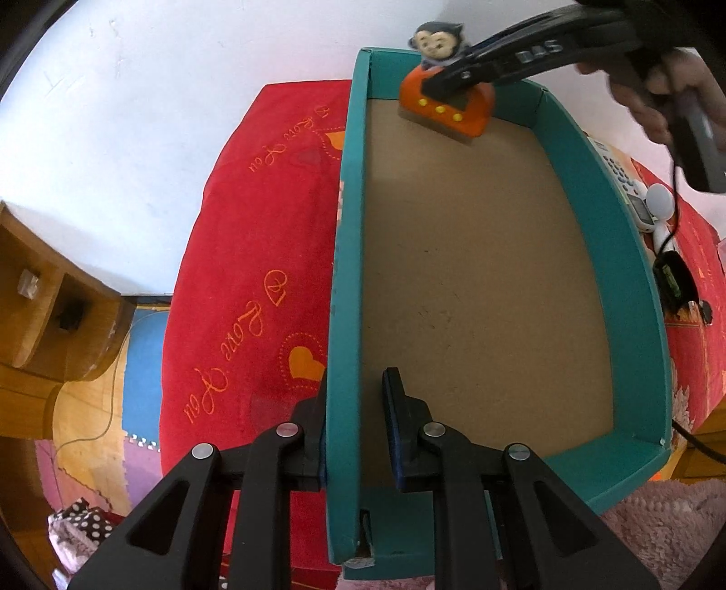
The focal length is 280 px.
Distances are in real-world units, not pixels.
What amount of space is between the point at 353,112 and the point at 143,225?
496mm

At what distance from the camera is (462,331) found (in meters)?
0.129

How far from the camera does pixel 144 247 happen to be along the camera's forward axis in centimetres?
44.8

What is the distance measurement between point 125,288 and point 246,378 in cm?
79.1

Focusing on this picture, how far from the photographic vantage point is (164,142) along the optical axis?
0.256 m

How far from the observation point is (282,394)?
0.118m

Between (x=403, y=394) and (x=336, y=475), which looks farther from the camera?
(x=403, y=394)

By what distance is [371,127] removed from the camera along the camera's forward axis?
17.8cm

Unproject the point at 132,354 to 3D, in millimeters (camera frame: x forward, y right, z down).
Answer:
(651, -737, 163)

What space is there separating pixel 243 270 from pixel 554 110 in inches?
10.51

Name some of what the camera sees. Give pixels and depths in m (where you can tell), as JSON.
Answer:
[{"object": "toy", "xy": [447, 106], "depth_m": 0.149}, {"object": "red blanket", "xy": [253, 272], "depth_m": 0.138}, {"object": "calculator", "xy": [624, 186]}, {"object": "teal box", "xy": [635, 254]}]

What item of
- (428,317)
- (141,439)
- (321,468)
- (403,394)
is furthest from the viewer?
(141,439)

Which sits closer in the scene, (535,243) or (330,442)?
(330,442)

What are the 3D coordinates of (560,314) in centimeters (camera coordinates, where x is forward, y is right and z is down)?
(13.2, 11.4, 0.7)

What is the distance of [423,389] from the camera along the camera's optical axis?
0.120m

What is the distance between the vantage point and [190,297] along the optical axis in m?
0.132

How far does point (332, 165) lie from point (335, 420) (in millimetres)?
154

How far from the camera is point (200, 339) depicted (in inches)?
4.89
